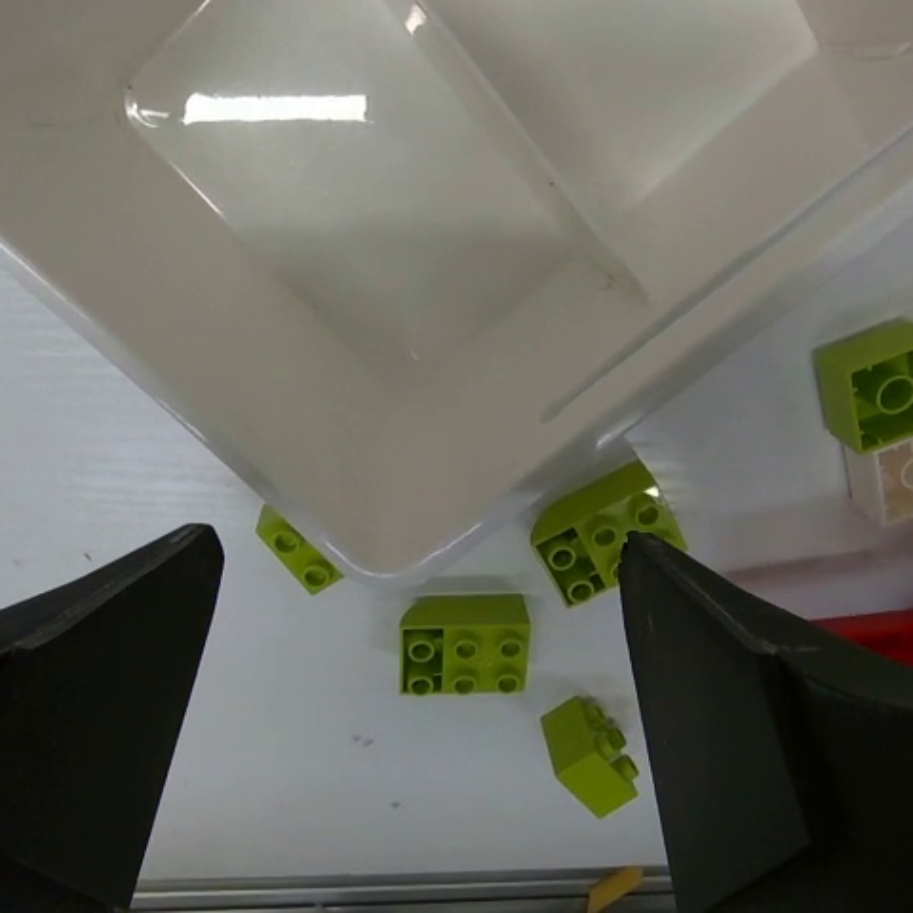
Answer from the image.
Give the horizontal offset in the image from the fingertips to the wider green lego at x=579, y=537. A rough figure will do. Tell me briefly.
It comes to 5 centimetres right.
Right or left: which way to slide the gripper toward the small green lego at x=465, y=645? Tell me briefly.
Right, as far as I can tell.
Along the gripper's forward direction, how far do the fingertips have left to the wider green lego at x=579, y=537? A rough figure will do. Tell me briefly.
6 centimetres forward.
